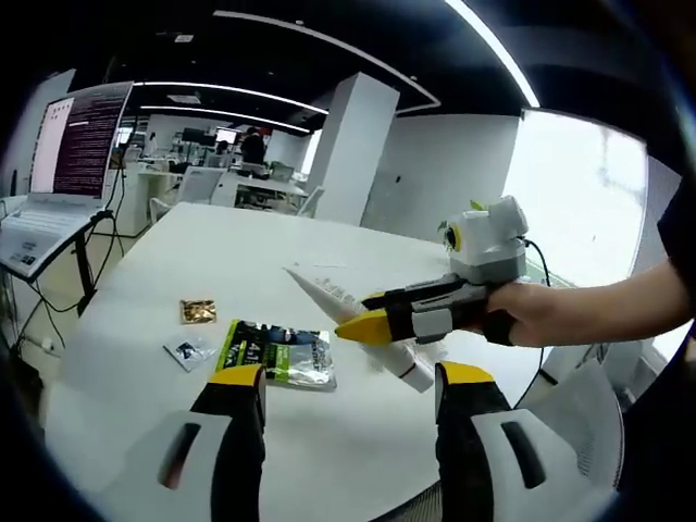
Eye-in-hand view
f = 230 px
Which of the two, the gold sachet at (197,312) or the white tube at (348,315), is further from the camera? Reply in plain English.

The gold sachet is more distant.

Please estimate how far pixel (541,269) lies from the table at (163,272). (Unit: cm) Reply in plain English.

Looks like 276cm.

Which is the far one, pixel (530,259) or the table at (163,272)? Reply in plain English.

The farther one is pixel (530,259).

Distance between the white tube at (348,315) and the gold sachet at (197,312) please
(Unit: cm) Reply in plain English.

approx 27cm

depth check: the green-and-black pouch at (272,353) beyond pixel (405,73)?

No.

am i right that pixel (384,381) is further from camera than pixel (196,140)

No.

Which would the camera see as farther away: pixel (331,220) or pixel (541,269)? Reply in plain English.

I think pixel (331,220).

